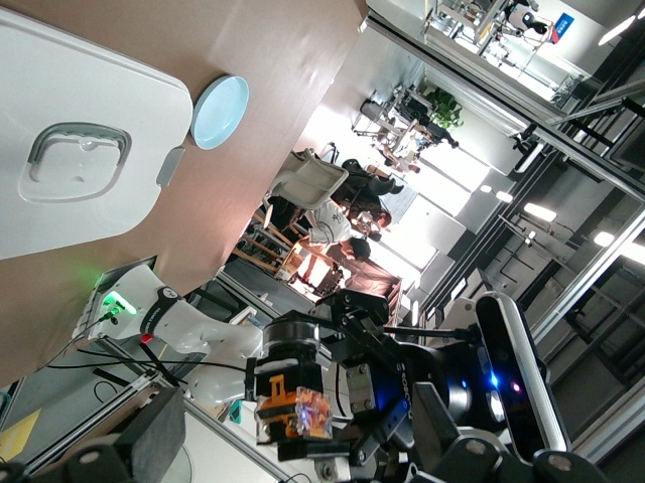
Operator: Point to the box, then give the depth in cm.
Robot: (72,171), 40.8 centimeters
Operator: what is distance of the surface at (251,185) to the camera
Report lengths in cm. Number only.
Robot: 134.2
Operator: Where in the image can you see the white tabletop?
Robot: No white tabletop in this image
